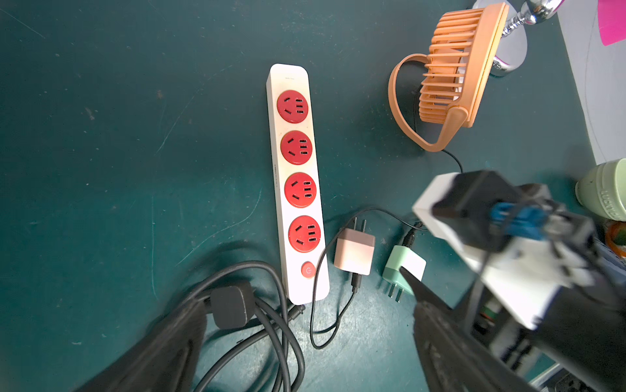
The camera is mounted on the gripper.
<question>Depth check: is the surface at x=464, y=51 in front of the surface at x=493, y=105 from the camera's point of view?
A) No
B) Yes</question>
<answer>B</answer>
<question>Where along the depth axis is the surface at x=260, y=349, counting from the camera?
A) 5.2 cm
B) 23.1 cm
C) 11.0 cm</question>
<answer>B</answer>
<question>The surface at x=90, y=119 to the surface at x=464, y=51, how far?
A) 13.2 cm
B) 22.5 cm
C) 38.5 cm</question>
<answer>C</answer>
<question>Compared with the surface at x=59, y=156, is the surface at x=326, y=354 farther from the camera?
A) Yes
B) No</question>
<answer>A</answer>
